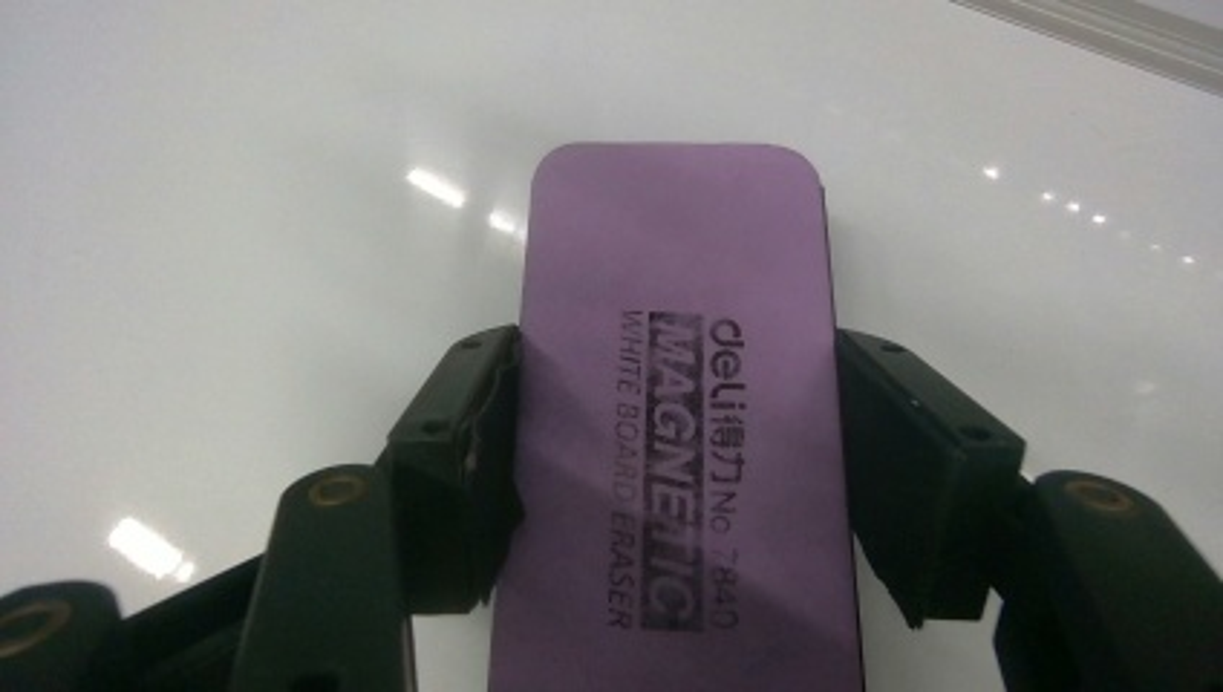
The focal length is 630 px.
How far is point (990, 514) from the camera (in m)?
0.066
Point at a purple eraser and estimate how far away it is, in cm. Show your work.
Location: (676, 583)
Edges: (520, 418), (837, 418)
Size in pixels = 837 - 520 = 317 px
Real size ~ 4.4 cm
Distance from the camera = focal length * real size / size in pixels = 630 * 4.4 / 317 = 8.7 cm
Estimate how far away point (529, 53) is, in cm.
15.3
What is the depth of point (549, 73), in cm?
15.1
